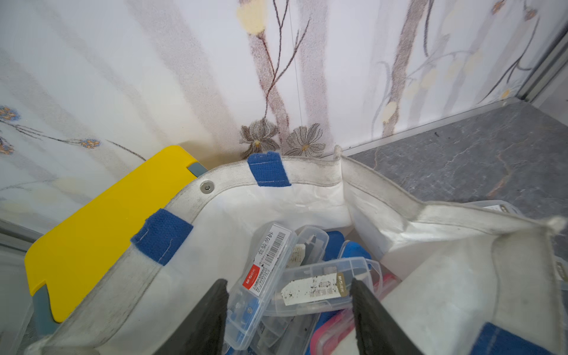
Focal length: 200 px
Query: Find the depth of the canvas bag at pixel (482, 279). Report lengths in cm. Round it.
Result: Maybe 14 cm.
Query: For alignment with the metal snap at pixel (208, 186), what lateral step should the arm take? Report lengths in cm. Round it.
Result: Close to 9 cm to the left.
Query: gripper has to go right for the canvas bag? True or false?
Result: True
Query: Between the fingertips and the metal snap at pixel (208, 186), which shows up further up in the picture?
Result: The metal snap at pixel (208, 186) is further up in the picture.
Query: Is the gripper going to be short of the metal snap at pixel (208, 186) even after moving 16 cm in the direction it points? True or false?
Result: False
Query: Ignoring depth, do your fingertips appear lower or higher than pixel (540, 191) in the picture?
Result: The fingertips are lower in the picture.
